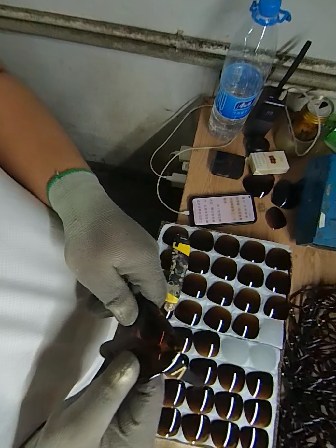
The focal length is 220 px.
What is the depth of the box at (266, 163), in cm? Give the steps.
Edges: (248, 165), (288, 162)
Physical span across the view ≈ 10.3 cm
Span in pixels = √((288 − 248)² + (165 − 162)²) = 40 px
Depth = focal length × physical span / span in pixels = 220 × 10.3 / 40 = 56.6 cm
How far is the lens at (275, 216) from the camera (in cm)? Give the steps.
Edges: (275, 206), (275, 229)
Physical span across the view ≈ 5.9 cm
Span in pixels = 229 − 206 = 23 px
Depth = focal length × physical span / span in pixels = 220 × 5.9 / 23 = 56.4 cm
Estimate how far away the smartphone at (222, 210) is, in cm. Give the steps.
Edges: (190, 213), (255, 208)
Physical span across the view ≈ 16.5 cm
Span in pixels = √((255 − 190)² + (213 − 208)²) = 65 px
Depth = focal length × physical span / span in pixels = 220 × 16.5 / 65 = 55.8 cm
